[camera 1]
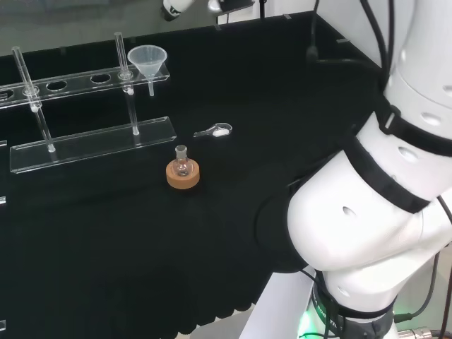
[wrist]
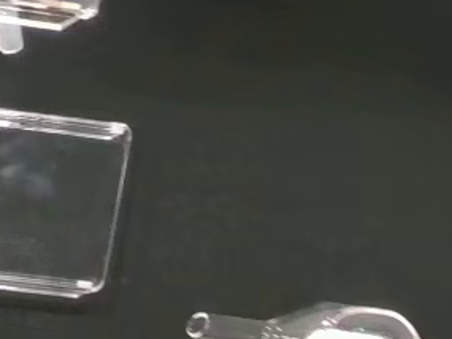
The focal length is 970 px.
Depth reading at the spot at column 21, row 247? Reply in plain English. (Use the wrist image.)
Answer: The depth is 0.47m.
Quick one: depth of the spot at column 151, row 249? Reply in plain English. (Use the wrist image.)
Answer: Its depth is about 0.47m.
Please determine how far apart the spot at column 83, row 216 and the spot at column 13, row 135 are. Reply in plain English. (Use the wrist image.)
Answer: Looks like 0.06m.
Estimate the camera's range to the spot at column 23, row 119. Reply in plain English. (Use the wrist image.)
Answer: The camera is 0.51m from the spot at column 23, row 119.
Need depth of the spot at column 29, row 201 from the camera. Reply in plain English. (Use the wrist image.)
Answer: 0.48m from the camera.
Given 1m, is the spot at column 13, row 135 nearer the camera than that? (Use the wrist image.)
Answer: yes
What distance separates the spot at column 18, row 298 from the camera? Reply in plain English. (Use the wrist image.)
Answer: Approximately 0.46m.
